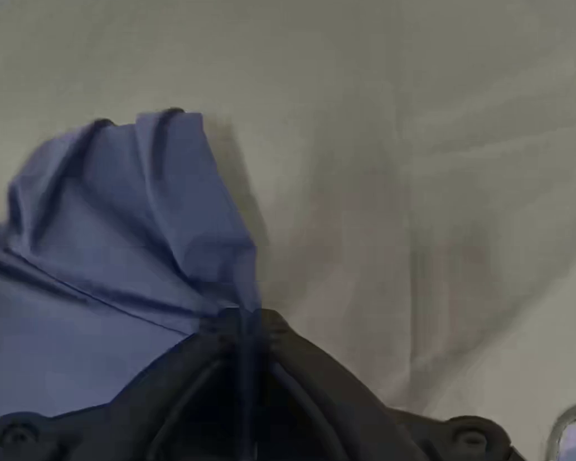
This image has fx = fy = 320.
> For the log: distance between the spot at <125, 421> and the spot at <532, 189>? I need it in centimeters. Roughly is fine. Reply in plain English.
The distance separating the spot at <125, 421> and the spot at <532, 189> is roughly 21 centimeters.
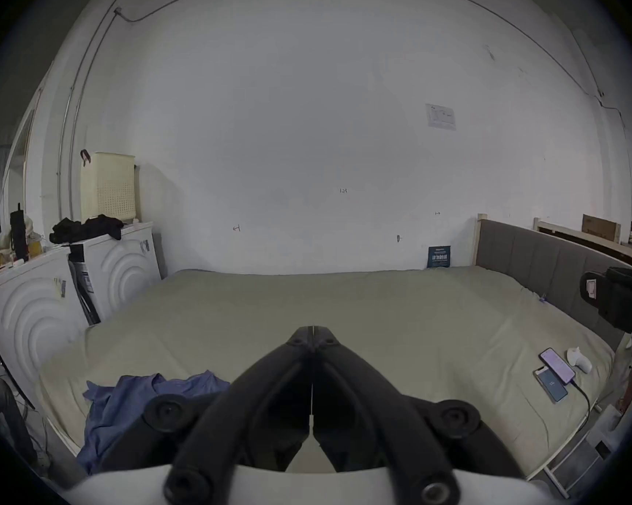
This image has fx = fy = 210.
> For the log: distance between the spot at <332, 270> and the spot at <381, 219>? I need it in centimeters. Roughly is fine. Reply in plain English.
The distance separating the spot at <332, 270> and the spot at <381, 219> is roughly 42 centimeters.
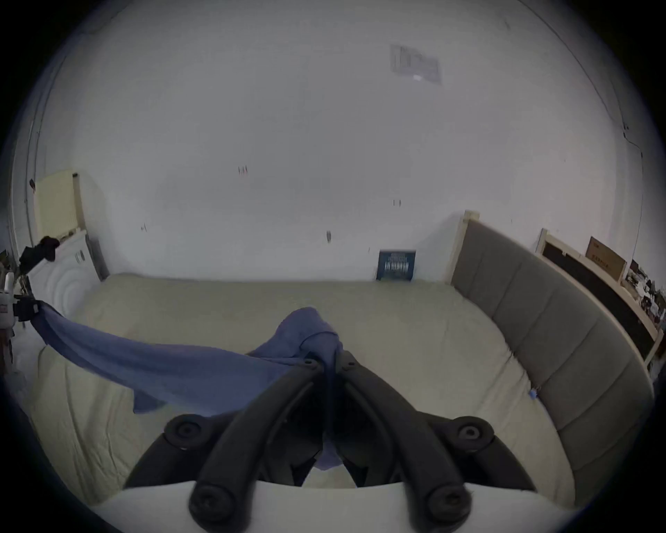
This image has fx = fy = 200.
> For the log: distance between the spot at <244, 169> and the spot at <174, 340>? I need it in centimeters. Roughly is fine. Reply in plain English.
The distance separating the spot at <244, 169> and the spot at <174, 340> is roughly 63 centimeters.
